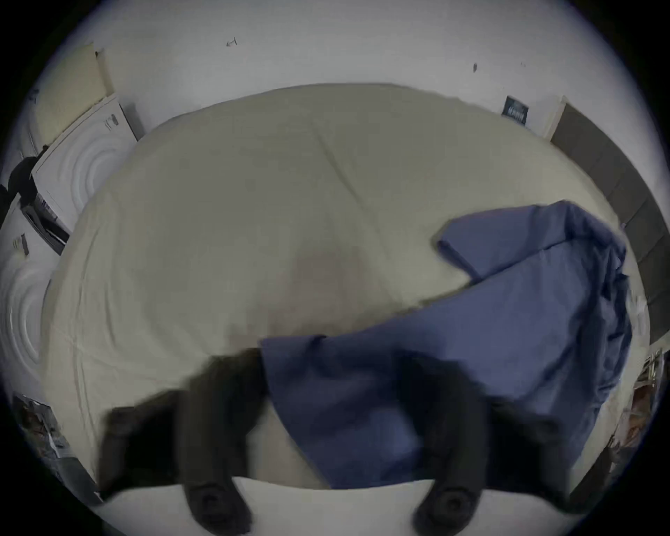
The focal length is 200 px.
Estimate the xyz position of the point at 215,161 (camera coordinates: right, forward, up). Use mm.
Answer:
(-162, 210, 144)

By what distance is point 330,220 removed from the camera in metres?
0.147

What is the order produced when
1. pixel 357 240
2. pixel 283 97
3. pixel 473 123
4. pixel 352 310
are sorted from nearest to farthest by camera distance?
pixel 352 310
pixel 357 240
pixel 473 123
pixel 283 97

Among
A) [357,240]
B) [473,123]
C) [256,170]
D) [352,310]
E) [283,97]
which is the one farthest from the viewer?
[283,97]

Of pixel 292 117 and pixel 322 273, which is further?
pixel 292 117

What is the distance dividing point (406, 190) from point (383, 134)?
12.7 centimetres

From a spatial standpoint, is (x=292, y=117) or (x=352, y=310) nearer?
(x=352, y=310)

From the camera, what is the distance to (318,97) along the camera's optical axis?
36.1cm

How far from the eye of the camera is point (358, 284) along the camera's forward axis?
0.399 ft

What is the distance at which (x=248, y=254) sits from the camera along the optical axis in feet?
0.440

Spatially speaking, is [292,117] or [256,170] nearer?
[256,170]

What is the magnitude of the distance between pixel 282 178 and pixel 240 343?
0.151m

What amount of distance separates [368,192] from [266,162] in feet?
0.408

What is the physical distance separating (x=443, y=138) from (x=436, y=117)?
138 mm

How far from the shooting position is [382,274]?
124 millimetres

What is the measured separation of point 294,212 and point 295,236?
25 millimetres

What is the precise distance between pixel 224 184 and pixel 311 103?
0.312 meters

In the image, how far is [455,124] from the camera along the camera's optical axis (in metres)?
0.288

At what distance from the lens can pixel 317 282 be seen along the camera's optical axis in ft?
0.403

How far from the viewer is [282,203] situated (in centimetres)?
15.8

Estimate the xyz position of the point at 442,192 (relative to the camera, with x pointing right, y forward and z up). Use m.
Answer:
(0.103, 0.164, 0.074)

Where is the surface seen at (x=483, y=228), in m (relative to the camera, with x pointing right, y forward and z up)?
(0.159, 0.172, 0.043)

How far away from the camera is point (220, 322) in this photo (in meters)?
0.111
